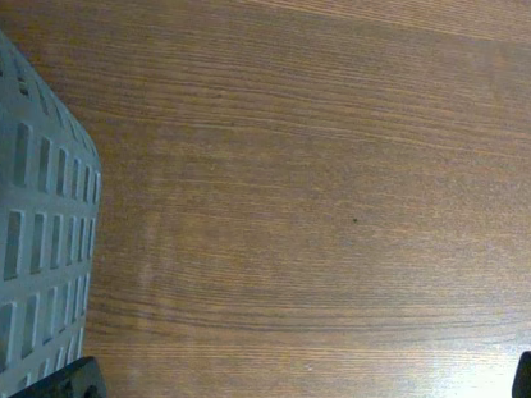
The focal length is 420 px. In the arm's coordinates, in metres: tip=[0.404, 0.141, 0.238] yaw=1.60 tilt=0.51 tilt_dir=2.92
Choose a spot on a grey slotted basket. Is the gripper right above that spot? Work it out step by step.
Grey slotted basket: at (1, 165)
Going straight down, the gripper lands at: (269, 284)
Gap right in the picture ≈ -0.103 m
Gap up in the picture ≈ 0.059 m
Picture right, in the arm's axes = (cos(yaw), sin(yaw)) = (cos(1.60), sin(1.60)) = (-0.029, 1.000)
Picture up, in the arm's axes = (-sin(yaw), cos(yaw)) = (-1.000, -0.029)
Move = gap right × picture right + gap up × picture up = -0.103 × (-0.029, 1.000) + 0.059 × (-1.000, -0.029) = (-0.056, -0.105) m
Target = tip + move = (0.404, 0.141) + (-0.056, -0.105) = (0.348, 0.036) m
Distance to move = √((-0.056)² + (-0.105)²) = 0.119 m
Lined up (within 0.02 m)? 0.119 ≥ 0.02, so no
